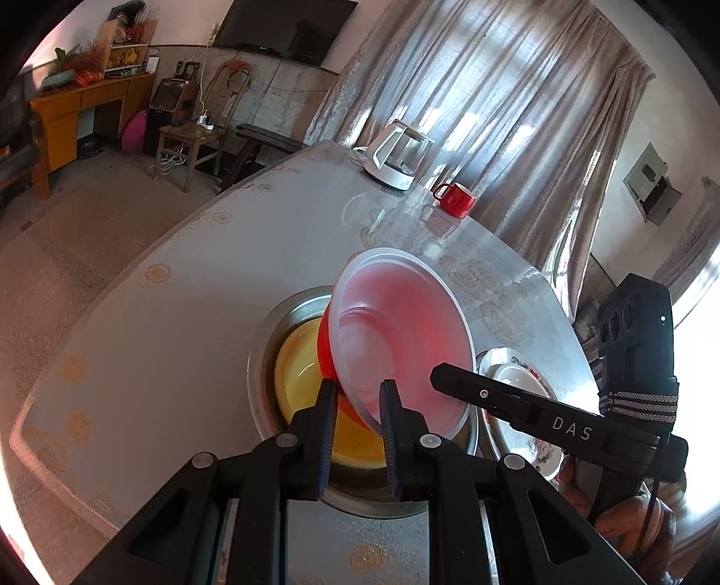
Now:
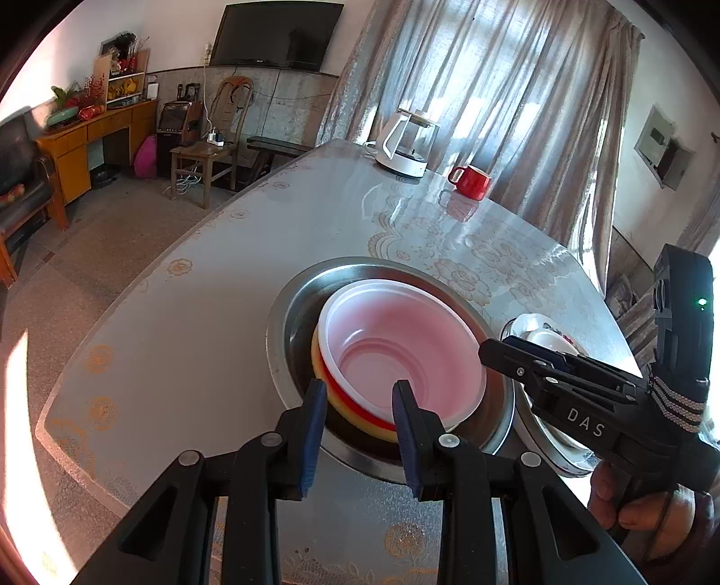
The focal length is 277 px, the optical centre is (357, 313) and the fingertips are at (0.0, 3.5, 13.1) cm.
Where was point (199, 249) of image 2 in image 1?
[178, 254]
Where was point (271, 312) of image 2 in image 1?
[251, 342]
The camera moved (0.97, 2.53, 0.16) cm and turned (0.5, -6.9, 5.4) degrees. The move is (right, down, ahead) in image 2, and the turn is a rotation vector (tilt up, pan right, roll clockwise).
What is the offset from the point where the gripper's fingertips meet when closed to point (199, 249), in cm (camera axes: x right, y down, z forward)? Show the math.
Match in image 1: (178, 254)
Lens distortion: too large to triangulate
Estimated depth: about 24.8 cm
Right of the camera: about -16.4 cm
Down from the camera: about -6.7 cm
Offset = (right, down, depth) - fingertips = (-16.4, -6.7, 24.8) - (0.0, 3.5, 13.1) = (-16.4, -10.2, 11.7) cm
Between the fingers? no
